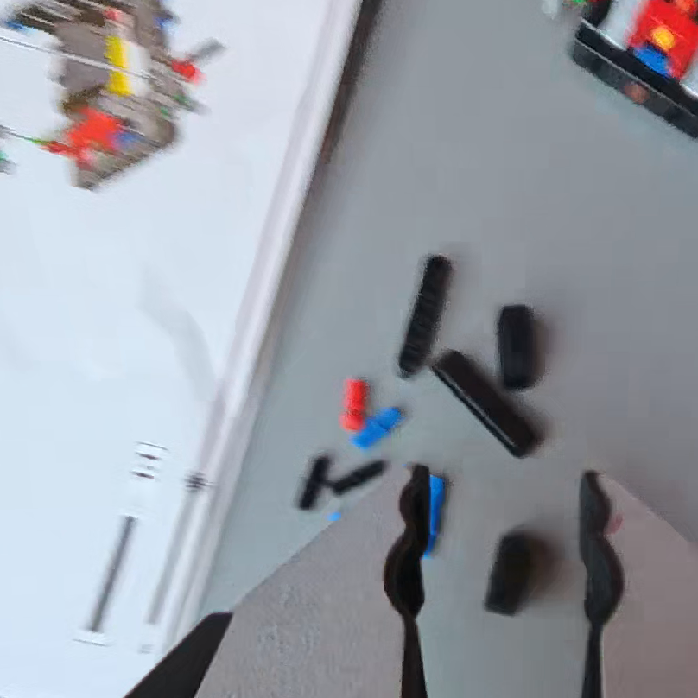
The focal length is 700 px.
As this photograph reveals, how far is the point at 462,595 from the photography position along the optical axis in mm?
191

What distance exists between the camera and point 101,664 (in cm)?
18.8

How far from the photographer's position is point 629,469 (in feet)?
0.67

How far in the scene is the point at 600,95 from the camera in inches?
10.20

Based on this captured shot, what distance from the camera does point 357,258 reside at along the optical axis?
0.777ft

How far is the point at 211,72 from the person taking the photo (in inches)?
9.86

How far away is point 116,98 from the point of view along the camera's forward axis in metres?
0.25

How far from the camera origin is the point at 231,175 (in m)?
0.24
